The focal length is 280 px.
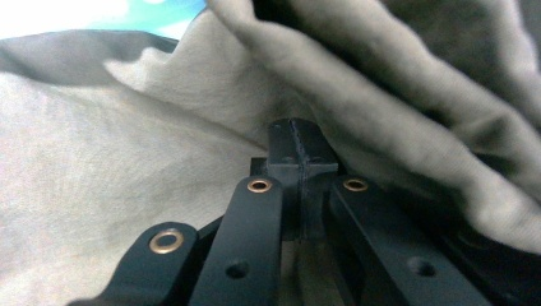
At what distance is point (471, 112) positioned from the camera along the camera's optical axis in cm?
6.4

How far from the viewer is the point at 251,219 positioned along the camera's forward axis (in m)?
0.064

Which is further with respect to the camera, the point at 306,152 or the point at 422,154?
the point at 306,152

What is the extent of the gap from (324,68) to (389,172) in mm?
36

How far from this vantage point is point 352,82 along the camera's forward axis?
0.069 meters

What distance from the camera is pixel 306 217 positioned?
9.0 centimetres

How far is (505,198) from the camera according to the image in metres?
0.060

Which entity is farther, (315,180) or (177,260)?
(315,180)

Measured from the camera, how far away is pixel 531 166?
0.062m

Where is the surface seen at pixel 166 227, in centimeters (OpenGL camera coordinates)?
(-2.4, -1.7, -6.4)

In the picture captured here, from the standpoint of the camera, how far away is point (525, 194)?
0.204 feet

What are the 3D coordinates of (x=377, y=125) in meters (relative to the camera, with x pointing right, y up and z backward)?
(0.026, 0.007, -0.068)

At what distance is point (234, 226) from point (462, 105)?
0.060 meters

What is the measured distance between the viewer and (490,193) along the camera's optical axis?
0.061 m

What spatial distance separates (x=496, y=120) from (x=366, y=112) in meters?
0.029
